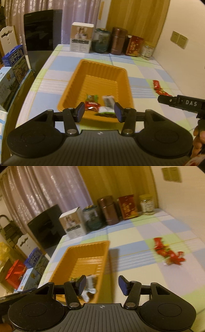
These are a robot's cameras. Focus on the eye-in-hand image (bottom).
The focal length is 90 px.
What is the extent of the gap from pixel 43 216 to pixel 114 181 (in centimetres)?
67.2

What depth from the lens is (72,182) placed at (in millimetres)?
1091

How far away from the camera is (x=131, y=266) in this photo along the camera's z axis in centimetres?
33.0

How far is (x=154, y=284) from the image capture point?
8.1 cm

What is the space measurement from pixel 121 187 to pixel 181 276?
633mm

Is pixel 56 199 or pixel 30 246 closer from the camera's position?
pixel 30 246

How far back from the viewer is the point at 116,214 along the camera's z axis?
593 millimetres

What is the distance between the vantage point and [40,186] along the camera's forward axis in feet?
3.457

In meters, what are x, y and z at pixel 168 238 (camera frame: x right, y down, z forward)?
(0.304, -0.074, 0.358)

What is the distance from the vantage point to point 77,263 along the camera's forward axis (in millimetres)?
445

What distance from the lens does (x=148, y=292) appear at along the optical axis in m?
0.081

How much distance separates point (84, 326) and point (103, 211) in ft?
2.049

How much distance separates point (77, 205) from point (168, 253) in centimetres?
150.1

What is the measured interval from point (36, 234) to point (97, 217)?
71.7 cm

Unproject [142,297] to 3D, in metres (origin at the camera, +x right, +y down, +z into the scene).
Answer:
(0.113, 0.119, 0.228)

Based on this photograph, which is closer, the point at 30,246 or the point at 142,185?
the point at 142,185

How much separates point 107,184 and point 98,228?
32.5 centimetres

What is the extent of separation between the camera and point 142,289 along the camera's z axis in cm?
8.3

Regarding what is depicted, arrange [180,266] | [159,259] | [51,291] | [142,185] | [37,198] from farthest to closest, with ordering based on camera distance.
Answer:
[37,198] → [142,185] → [159,259] → [180,266] → [51,291]

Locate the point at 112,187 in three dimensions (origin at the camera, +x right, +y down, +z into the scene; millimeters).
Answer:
(71, -465, 538)

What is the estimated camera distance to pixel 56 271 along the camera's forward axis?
0.349 m

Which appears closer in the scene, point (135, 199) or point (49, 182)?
point (135, 199)

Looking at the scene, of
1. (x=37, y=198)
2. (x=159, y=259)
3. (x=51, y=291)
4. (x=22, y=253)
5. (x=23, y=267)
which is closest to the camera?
(x=51, y=291)
